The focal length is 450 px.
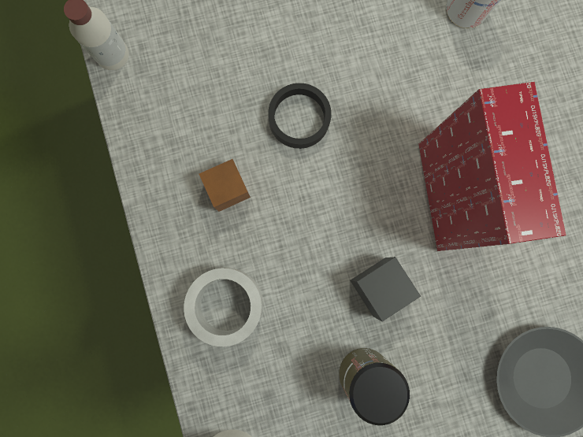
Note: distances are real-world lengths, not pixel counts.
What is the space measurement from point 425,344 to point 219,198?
0.37 meters

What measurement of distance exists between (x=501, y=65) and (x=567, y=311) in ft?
1.27

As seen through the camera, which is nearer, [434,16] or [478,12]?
[478,12]

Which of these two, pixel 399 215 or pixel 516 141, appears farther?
pixel 399 215

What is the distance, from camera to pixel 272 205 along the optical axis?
2.222ft

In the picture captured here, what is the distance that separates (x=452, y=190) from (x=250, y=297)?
30.2cm

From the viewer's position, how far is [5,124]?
152.0 cm

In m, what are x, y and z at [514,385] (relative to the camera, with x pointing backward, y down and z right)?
(-0.651, 0.242, 0.322)

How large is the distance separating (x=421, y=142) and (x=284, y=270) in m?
0.28

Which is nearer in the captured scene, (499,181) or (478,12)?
(499,181)

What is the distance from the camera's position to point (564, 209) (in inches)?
26.97

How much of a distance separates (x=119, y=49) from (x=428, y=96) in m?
0.47

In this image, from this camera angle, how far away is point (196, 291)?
2.014 feet

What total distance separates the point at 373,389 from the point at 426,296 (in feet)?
0.60

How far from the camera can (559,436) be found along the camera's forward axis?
62.7 cm

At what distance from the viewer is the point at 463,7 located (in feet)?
2.19

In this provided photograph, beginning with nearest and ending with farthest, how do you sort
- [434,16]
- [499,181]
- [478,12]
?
[499,181] < [478,12] < [434,16]

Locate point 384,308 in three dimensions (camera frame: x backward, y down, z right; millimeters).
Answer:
(-602, 120, 125)

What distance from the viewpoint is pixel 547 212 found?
18.30 inches

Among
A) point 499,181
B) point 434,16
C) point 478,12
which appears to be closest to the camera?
point 499,181

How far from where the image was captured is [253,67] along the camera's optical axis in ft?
2.29

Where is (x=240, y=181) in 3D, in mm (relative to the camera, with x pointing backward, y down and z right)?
(-628, -51, -71)

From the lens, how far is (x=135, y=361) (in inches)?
56.90
